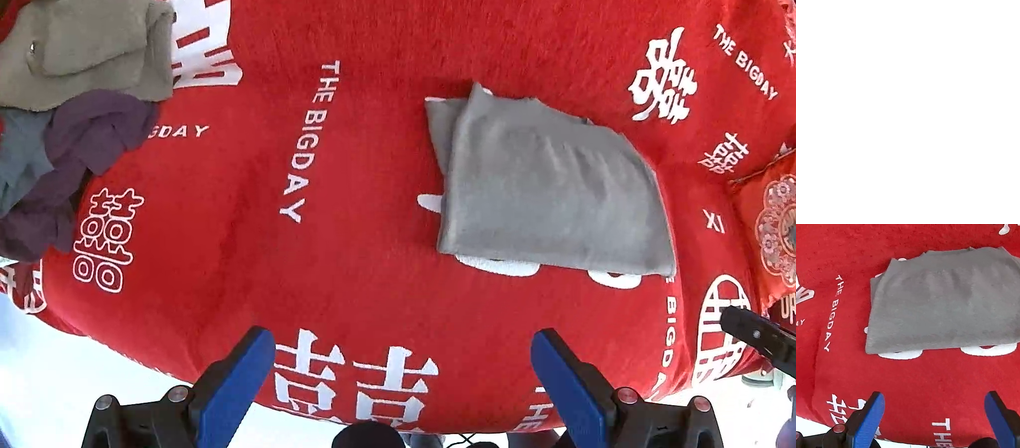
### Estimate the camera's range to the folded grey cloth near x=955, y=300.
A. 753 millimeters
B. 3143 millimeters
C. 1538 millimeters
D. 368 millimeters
D

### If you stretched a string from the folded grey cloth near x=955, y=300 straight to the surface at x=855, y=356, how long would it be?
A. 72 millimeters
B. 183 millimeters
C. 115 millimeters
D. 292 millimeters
D

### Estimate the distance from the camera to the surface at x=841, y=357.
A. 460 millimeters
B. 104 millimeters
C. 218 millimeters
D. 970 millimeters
A

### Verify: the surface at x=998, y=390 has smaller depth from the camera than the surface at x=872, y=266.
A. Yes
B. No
A

